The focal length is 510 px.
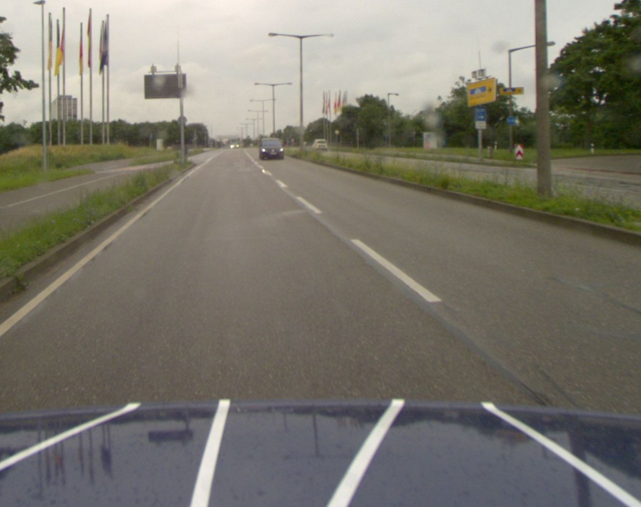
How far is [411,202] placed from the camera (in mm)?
13161

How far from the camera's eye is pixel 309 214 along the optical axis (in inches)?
448

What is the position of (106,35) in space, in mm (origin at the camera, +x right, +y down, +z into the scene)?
(-30098, -29954, 63628)

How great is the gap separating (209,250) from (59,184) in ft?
39.4

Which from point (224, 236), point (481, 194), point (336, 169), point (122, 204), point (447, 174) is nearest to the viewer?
point (224, 236)

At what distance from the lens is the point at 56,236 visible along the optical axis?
24.5ft

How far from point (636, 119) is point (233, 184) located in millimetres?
81409

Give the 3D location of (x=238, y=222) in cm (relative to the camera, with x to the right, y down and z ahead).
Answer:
(-175, -62, 1042)

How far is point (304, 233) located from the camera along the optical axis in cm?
915

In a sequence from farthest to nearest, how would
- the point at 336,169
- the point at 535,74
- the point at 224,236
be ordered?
1. the point at 336,169
2. the point at 535,74
3. the point at 224,236

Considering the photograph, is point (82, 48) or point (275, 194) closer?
point (275, 194)

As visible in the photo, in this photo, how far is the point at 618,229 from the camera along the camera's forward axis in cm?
851

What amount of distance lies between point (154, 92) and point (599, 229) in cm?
2683

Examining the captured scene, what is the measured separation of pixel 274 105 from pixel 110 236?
6913cm

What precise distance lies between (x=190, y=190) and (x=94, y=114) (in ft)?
182

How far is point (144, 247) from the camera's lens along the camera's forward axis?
808 centimetres

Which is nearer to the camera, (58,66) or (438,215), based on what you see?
(438,215)

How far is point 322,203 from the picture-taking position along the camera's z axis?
42.4 ft

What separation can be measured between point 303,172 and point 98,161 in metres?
27.9

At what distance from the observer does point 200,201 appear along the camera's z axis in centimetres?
1399

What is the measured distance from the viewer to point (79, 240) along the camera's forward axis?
7.96 metres

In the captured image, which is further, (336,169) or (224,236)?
(336,169)

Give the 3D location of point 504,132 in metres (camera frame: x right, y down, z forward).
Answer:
(27.47, -19.13, 83.90)
